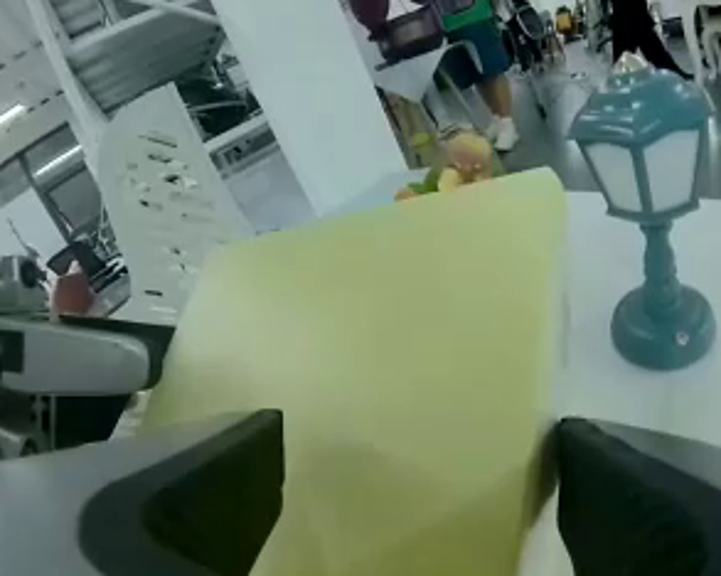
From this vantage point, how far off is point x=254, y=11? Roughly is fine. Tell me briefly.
Somewhere near 0.74 m.
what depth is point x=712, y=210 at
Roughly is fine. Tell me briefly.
About 0.26 m from the camera.
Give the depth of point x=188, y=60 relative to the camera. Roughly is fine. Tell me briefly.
1.45 m or so.
